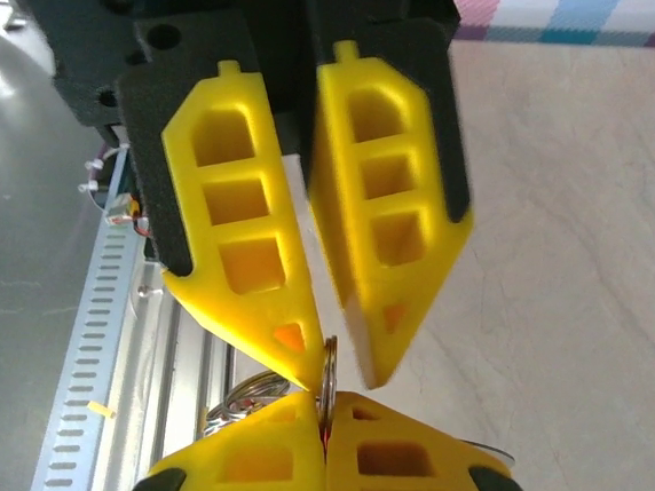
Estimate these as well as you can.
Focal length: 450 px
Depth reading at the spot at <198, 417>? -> about 13.6 inches
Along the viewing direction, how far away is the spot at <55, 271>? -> about 15.6 inches
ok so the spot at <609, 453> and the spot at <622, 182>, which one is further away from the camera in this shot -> the spot at <622, 182>
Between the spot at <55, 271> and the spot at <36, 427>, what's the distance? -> about 5.3 inches
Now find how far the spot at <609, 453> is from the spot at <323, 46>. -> about 16.1 inches
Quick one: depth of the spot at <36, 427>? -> about 13.0 inches
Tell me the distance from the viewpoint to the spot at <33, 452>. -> about 12.7 inches
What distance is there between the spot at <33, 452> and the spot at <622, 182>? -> about 24.5 inches
